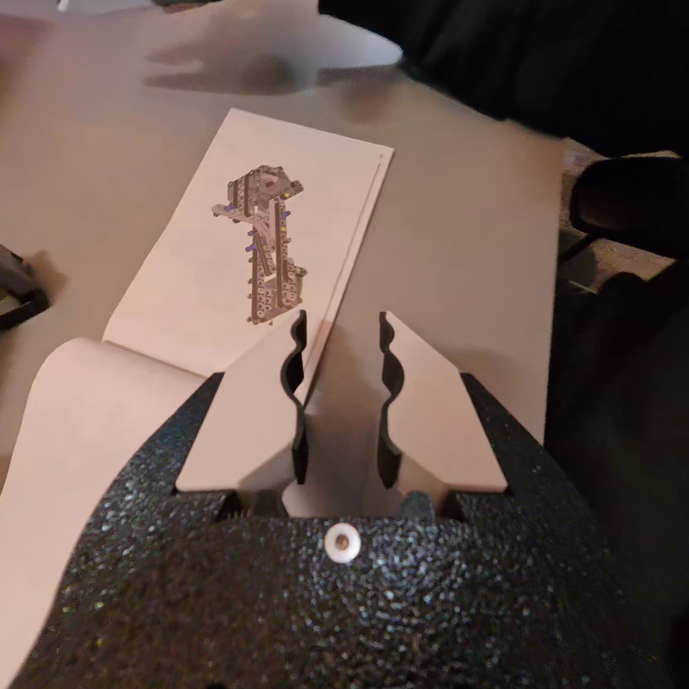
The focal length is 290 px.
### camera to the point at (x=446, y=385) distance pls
around 90 mm

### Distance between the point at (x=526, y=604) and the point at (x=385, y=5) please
around 295 mm

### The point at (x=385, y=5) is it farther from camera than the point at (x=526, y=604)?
yes

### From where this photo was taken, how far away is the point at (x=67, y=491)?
around 152 mm

